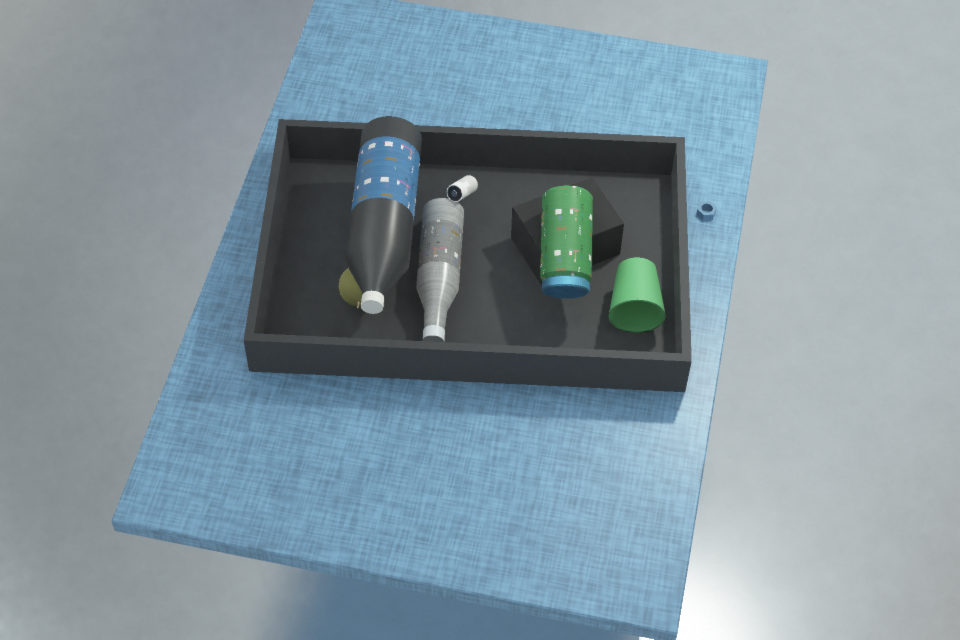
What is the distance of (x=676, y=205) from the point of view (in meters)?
2.40

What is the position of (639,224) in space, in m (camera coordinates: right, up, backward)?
(0.234, 0.140, -2.450)

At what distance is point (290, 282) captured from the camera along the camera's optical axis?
2.38m

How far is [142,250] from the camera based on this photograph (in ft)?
10.55

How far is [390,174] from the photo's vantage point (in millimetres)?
2318

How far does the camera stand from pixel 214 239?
10.607ft

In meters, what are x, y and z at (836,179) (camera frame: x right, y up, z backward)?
(0.715, 0.282, -3.342)

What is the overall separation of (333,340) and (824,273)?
4.264 feet

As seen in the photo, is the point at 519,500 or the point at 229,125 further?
the point at 229,125

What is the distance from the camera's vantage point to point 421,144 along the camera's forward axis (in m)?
2.48

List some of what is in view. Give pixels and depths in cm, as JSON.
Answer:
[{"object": "bottle", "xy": [439, 263], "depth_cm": 232.8}]

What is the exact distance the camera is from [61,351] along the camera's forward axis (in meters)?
3.08

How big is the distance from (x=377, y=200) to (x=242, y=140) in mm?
1164

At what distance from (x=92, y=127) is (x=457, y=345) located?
4.773 ft

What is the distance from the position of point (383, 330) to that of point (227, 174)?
1105 mm

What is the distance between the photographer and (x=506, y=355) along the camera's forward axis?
223.2 cm

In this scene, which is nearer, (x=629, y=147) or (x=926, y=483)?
(x=629, y=147)

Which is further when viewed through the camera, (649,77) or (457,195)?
(649,77)
